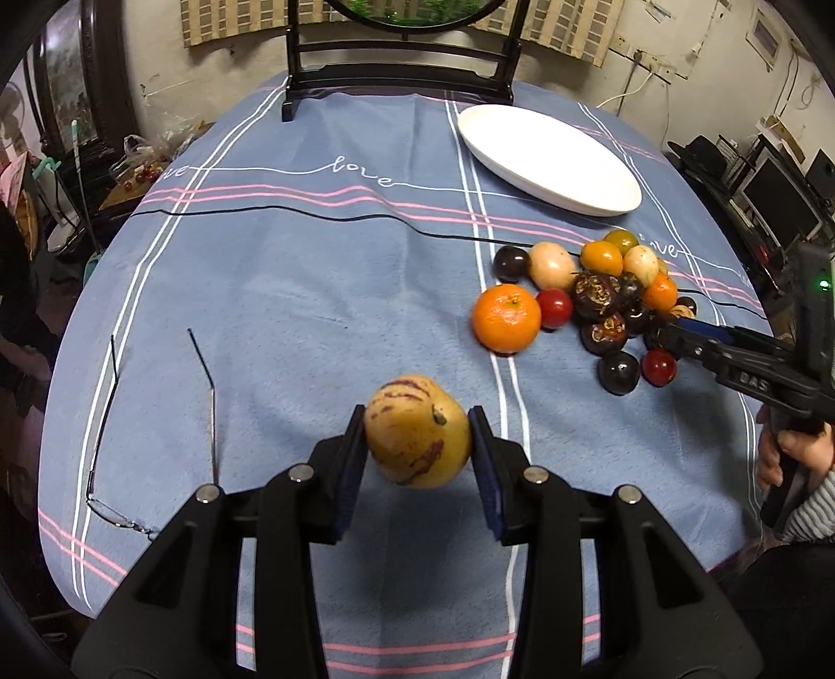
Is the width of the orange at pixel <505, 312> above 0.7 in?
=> Yes.
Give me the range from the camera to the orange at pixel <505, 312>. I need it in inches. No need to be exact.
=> Approximately 8 in.
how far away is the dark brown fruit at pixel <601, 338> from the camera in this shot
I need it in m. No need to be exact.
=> Approximately 0.21 m.
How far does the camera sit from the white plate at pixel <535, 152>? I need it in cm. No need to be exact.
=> Approximately 37 cm.
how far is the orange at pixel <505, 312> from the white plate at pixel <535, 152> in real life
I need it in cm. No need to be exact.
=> Approximately 31 cm.
